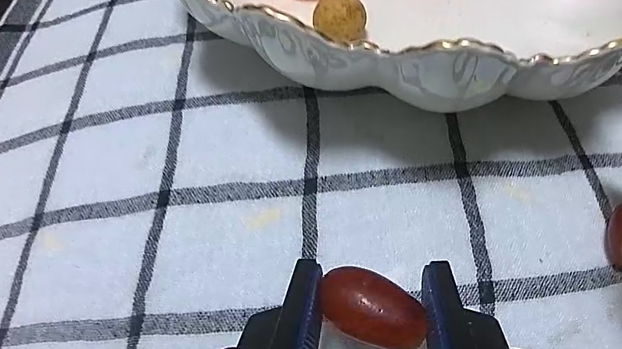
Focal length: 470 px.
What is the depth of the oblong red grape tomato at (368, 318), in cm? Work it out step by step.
Physical size ≈ 1.7 cm
Opposite edges: (357, 340), (389, 279)
Size in pixels = √((389 - 357)² + (340 - 279)²) = 69 px
Distance = focal length × physical size / size in pixels = 470 × 1.7 / 69 = 11.6 cm
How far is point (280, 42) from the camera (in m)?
0.15
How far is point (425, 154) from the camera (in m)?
0.20
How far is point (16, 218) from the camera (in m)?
0.16
